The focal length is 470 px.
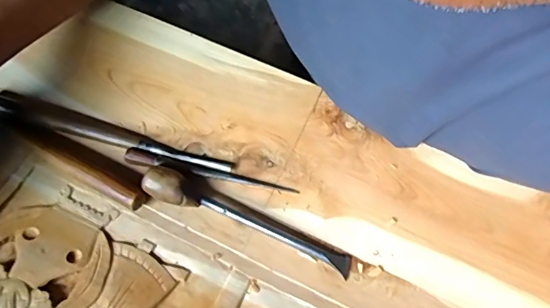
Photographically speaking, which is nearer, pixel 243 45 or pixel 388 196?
pixel 388 196

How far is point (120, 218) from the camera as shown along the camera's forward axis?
0.412 meters

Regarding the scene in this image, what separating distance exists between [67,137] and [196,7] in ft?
2.530

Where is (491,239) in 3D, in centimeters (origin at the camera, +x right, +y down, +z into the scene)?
(18.0, 7.1, 39.2)

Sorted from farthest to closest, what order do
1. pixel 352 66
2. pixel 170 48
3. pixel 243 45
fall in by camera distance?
1. pixel 243 45
2. pixel 170 48
3. pixel 352 66

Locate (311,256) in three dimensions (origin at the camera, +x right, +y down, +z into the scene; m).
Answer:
(0.031, 0.086, 0.397)

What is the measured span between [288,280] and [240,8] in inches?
34.20

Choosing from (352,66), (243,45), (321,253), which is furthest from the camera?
(243,45)

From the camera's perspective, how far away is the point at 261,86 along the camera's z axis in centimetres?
44.2

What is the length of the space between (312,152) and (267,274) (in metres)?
0.114

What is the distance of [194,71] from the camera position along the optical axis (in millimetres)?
451

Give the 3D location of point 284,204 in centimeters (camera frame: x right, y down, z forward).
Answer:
(0.9, 4.4, 41.4)

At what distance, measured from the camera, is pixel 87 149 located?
0.429 m

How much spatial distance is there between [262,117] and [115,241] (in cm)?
16.8

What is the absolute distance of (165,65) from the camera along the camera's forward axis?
1.495 ft

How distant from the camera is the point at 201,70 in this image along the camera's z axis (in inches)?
17.74

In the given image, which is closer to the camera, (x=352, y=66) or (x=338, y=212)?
(x=352, y=66)

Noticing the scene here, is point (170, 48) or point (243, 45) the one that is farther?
point (243, 45)

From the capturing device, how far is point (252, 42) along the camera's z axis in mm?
1118

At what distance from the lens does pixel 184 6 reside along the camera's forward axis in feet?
3.734

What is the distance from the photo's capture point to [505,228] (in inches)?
15.40

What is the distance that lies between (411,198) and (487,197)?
6.2 cm
